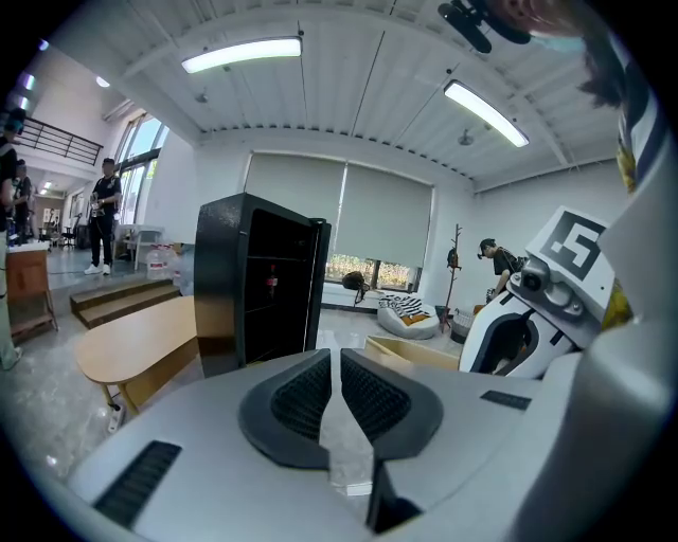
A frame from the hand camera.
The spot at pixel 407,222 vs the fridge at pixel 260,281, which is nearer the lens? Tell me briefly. The fridge at pixel 260,281 sits closer.
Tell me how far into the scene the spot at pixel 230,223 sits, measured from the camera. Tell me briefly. 1.2 feet, roughly.
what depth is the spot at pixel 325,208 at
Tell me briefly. Somewhere near 7.8 feet.
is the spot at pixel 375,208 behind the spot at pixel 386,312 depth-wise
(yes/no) Yes.
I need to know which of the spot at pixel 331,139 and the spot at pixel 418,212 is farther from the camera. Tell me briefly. The spot at pixel 418,212 is deeper.
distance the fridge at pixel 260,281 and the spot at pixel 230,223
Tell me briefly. Somewhere around 1.0 feet.
